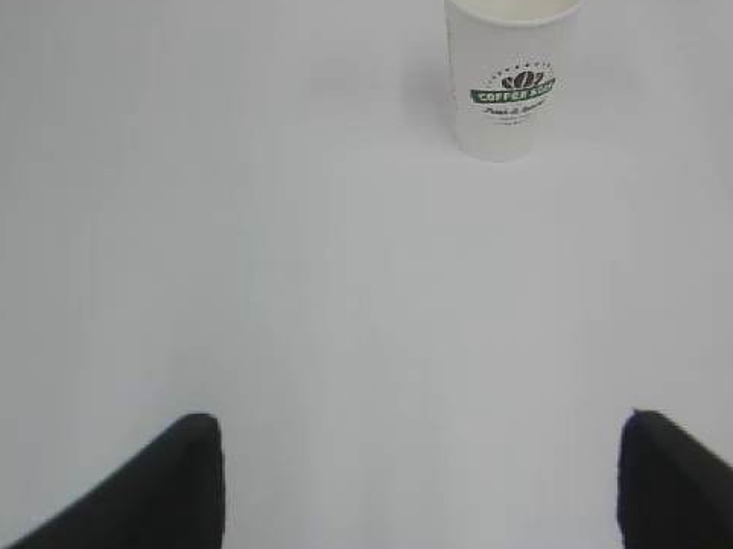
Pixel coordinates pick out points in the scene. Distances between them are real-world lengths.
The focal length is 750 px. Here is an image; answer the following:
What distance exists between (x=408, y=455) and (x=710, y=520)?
0.986 feet

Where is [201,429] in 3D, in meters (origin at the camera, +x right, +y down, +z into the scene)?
(-0.024, 0.023, 0.112)

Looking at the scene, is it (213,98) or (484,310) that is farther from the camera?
(213,98)

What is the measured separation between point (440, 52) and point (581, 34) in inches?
4.72

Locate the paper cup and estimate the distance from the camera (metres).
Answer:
(513, 44), 0.432 metres

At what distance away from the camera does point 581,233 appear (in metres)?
0.476

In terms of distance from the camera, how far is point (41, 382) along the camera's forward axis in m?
0.414

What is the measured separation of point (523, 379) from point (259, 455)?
14.6 centimetres

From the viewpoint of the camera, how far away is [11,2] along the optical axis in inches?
25.59

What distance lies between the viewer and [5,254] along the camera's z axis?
0.472 metres

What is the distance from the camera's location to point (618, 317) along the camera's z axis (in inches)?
17.07

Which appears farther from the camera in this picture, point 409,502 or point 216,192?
point 216,192

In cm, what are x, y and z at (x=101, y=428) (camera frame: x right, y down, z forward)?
(-13.6, 7.9, 39.6)

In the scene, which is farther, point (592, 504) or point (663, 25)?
point (663, 25)

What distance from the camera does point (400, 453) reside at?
0.380m

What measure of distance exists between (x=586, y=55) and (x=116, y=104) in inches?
14.32

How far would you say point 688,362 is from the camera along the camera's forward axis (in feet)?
1.345

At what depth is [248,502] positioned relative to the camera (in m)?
0.367
